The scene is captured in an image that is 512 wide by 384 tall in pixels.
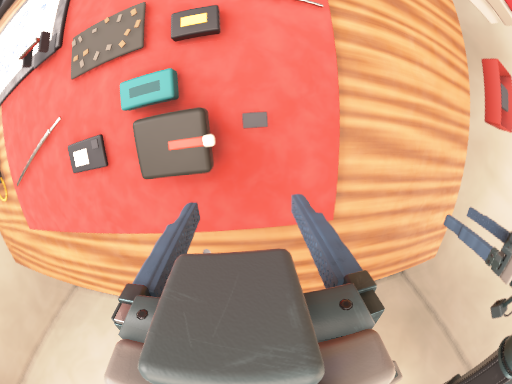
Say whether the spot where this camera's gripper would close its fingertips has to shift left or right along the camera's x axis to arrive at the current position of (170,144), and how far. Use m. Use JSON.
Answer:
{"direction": "left", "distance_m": 0.103}

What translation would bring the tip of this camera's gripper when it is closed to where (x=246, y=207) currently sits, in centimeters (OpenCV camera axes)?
(-0.7, 1.4, 16.8)

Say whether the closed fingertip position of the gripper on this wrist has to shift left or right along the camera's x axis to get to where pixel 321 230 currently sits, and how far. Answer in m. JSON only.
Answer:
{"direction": "right", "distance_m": 0.048}

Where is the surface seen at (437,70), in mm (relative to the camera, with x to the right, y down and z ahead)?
(418, -280, 244)

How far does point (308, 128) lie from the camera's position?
29.0 centimetres

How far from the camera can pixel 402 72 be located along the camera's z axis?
0.255m

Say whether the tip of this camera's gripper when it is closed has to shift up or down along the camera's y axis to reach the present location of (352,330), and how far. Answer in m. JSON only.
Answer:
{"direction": "down", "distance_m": 0.027}

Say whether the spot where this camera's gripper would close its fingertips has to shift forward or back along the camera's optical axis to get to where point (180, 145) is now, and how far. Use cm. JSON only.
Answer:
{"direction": "forward", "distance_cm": 6.9}

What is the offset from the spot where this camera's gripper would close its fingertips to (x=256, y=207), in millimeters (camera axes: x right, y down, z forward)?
(11, 14, 169)

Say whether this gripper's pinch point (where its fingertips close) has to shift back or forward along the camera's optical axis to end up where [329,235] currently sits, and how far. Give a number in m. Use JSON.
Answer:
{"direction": "back", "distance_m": 0.064}

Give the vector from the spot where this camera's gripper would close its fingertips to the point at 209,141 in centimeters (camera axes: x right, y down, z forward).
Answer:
(-4.9, -7.6, 6.6)

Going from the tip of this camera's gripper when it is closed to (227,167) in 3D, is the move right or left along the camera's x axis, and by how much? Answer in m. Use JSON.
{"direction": "left", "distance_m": 0.036}

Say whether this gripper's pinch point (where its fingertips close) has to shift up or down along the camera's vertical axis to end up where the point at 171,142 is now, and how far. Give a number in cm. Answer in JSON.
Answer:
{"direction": "up", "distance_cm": 7.8}

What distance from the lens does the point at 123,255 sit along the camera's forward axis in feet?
1.236

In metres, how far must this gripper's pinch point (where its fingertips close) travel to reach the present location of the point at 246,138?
0.156

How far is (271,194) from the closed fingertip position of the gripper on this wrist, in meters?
0.165

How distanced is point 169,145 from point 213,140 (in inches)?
2.40

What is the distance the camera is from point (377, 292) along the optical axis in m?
1.421
